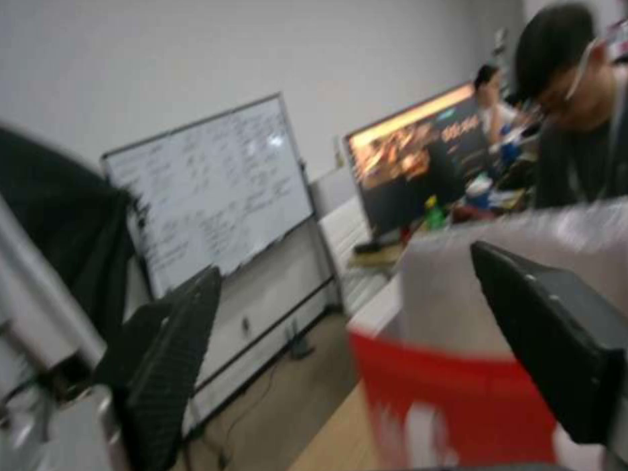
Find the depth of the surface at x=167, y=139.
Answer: Roughly 219cm
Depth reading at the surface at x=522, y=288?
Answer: Roughly 10cm
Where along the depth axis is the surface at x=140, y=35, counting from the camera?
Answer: Roughly 218cm
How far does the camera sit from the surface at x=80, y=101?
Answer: Roughly 199cm
